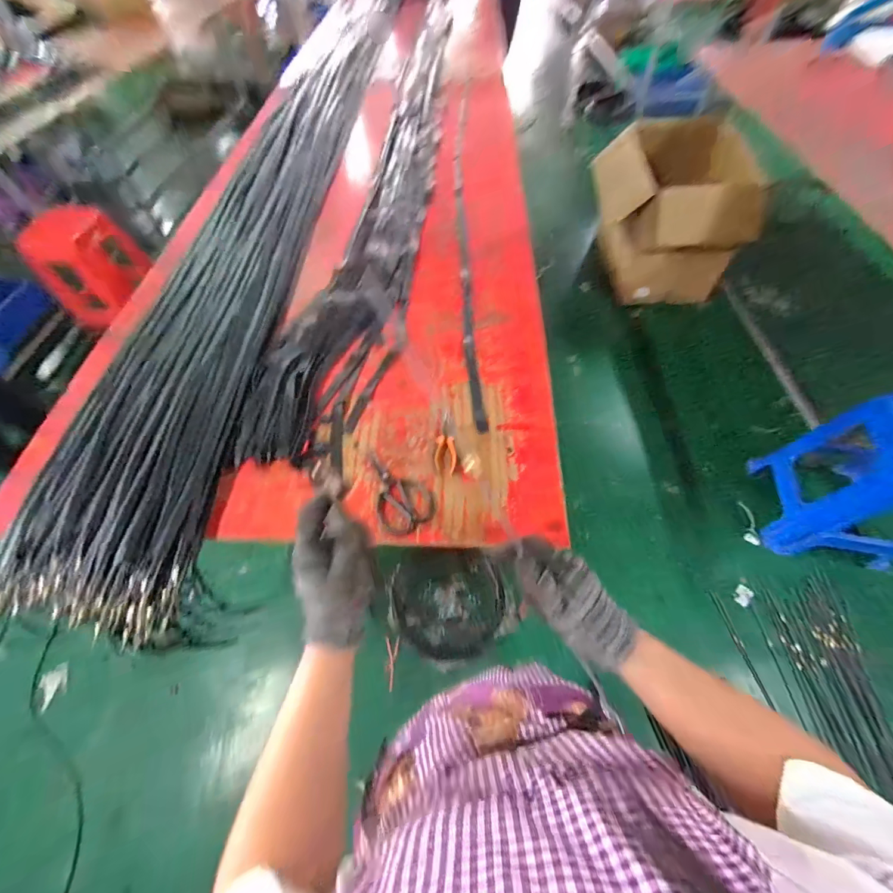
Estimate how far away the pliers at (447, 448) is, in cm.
84.4
